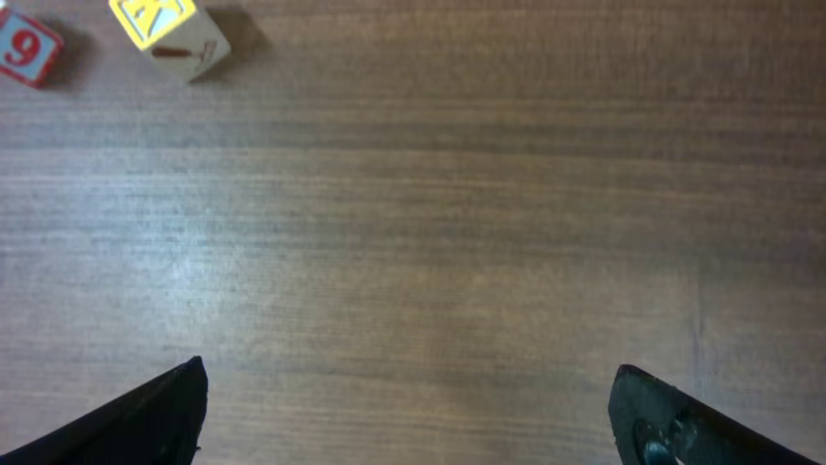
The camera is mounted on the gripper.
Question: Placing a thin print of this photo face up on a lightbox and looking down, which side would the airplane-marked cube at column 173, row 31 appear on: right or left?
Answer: Left

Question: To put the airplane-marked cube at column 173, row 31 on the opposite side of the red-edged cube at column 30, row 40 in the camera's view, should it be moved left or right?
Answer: Left

